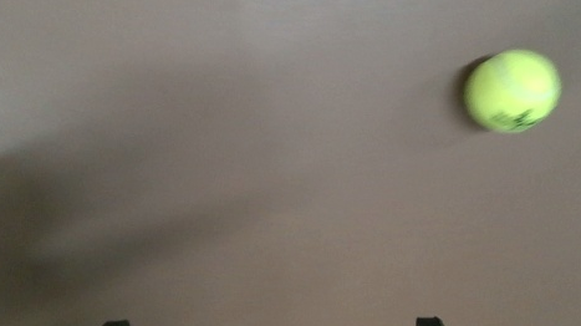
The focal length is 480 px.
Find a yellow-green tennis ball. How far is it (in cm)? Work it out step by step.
Location: (511, 92)
Opposite edges: (512, 50), (512, 131)
Size in pixels = 131 - 50 = 81 px
Physical size ≈ 6.6 cm
Depth = focal length * physical size / size in pixels = 480 * 6.6 / 81 = 39.1 cm
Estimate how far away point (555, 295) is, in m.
0.501
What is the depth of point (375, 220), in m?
0.452
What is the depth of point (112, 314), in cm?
43.7
